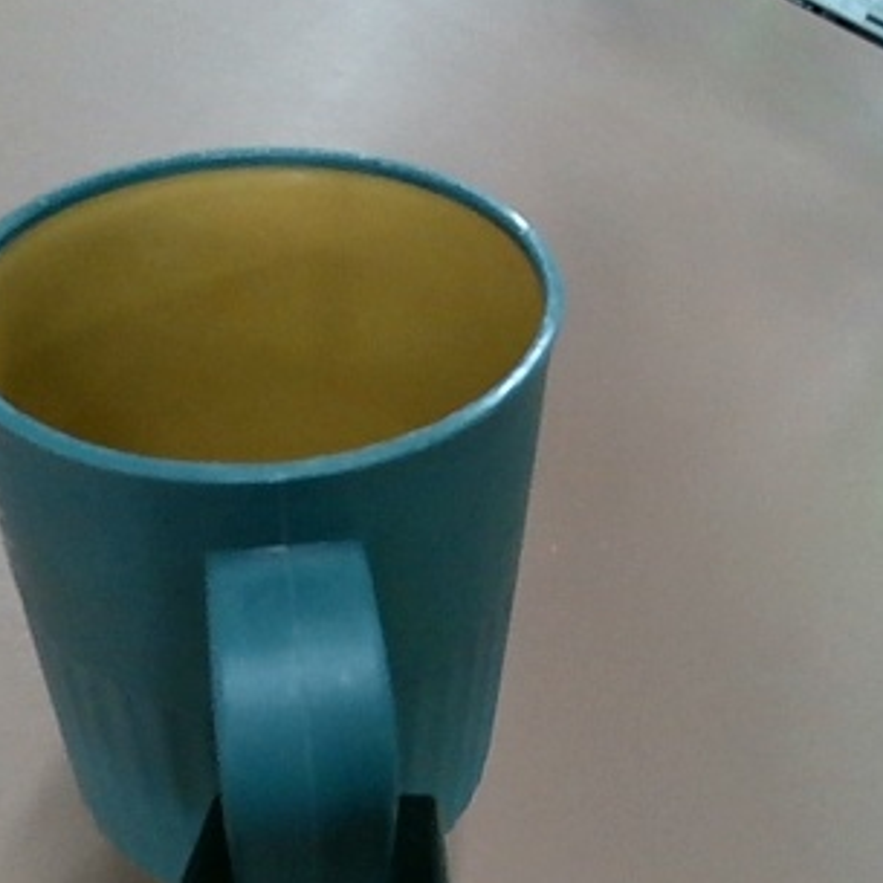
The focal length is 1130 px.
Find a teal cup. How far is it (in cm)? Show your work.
Location: (247, 369)
Endpoints: (156, 872), (276, 152)
Span in the image = √((276 − 156)² + (872 − 152)²) = 730 px
Real span ≈ 10.9 cm
Distance from the camera = focal length × real span / span in the image = 1130 × 10.9 / 730 = 16.9 cm
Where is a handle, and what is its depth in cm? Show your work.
Location: (305, 716)
Endpoints: (224, 800), (394, 785)
Span in the image = √((394 − 224)² + (800 − 785)²) = 171 px
Real span ≈ 1.7 cm
Distance from the camera = focal length × real span / span in the image = 1130 × 1.7 / 171 = 11.2 cm
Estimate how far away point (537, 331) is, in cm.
14.5
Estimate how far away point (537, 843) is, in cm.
26.0
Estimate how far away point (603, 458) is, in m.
0.40
